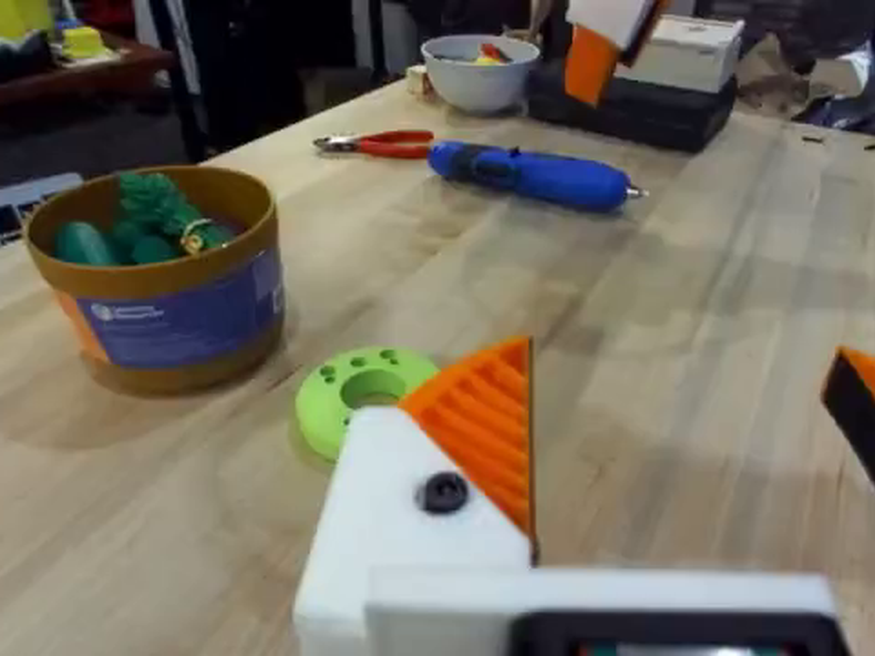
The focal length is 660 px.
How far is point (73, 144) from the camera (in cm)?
304.8
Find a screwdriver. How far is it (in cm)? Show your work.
Pixel: (529, 175)
Opposite edges: (530, 198), (538, 153)
Apparent size = √((538 − 530)² + (198 − 153)²) = 46 px
True size ≈ 4.3 cm
Depth = focal length × true size ÷ apparent size = 660 × 4.3 ÷ 46 = 61.7 cm
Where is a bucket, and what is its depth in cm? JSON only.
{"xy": [166, 274], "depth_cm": 35.6}
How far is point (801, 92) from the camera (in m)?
1.15
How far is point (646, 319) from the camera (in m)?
0.50
